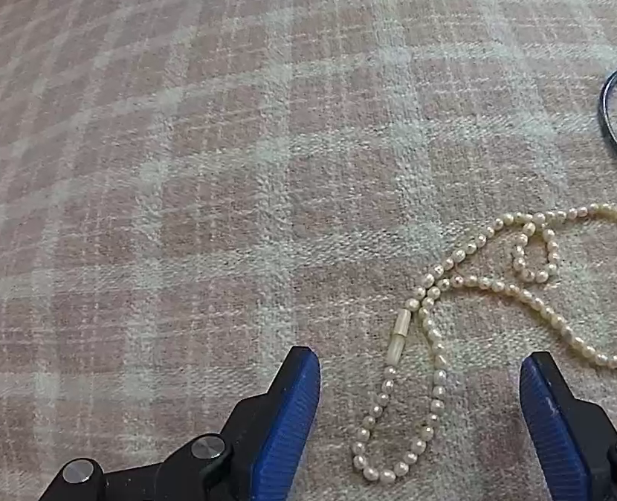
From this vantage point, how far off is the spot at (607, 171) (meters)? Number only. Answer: 0.137
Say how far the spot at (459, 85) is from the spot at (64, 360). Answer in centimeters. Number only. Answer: 18.3
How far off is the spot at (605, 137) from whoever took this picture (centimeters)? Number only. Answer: 14.2
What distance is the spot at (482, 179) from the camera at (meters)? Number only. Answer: 0.146
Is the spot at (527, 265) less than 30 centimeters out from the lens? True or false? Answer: true
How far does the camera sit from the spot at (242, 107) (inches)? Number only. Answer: 7.0
